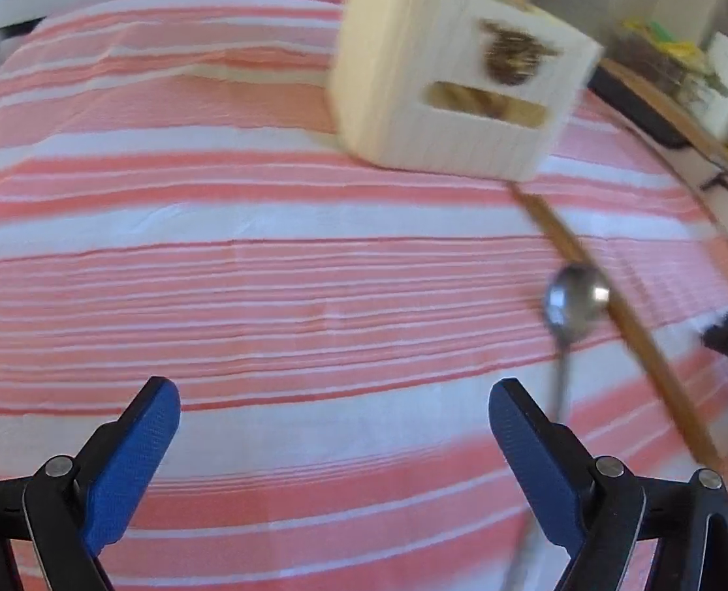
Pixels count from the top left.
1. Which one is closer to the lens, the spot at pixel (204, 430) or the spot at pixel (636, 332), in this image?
spot at pixel (204, 430)
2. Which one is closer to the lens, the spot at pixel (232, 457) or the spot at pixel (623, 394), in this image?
spot at pixel (232, 457)
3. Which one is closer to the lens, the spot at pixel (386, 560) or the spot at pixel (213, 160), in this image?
spot at pixel (386, 560)
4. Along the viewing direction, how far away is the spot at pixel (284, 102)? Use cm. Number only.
27.8
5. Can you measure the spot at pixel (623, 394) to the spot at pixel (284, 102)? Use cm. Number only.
30.2
